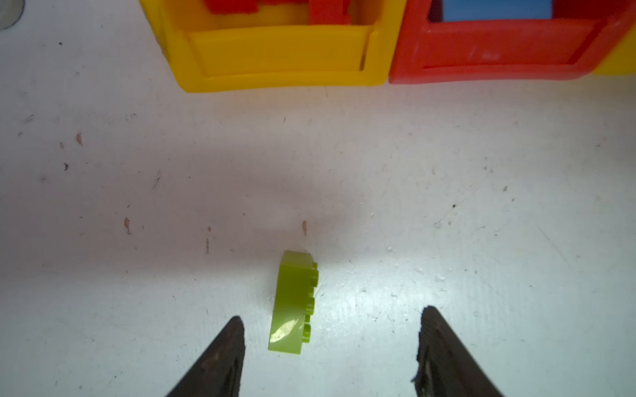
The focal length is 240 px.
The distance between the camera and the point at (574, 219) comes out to 0.176 m.
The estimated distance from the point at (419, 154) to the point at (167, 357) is 0.223 m.
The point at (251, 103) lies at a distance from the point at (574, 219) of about 0.247 m.
